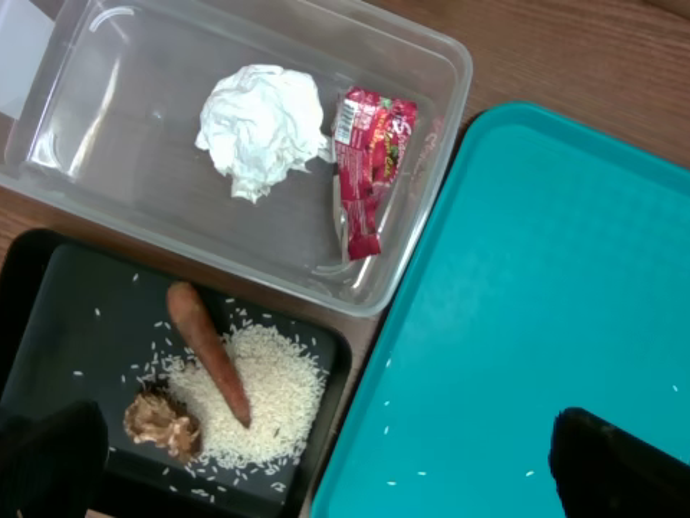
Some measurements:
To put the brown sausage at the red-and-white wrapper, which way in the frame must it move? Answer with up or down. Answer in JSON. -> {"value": "up"}
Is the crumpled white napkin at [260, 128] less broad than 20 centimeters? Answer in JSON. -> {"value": true}
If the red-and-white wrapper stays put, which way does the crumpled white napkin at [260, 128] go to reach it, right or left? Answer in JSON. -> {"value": "right"}
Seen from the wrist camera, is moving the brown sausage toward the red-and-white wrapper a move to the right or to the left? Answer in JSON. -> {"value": "right"}
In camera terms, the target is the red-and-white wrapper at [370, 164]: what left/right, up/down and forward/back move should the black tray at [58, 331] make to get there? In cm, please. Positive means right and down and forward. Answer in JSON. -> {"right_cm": 26, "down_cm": -13, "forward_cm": -1}
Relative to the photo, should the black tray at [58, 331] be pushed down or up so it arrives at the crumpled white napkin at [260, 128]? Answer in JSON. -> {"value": "up"}
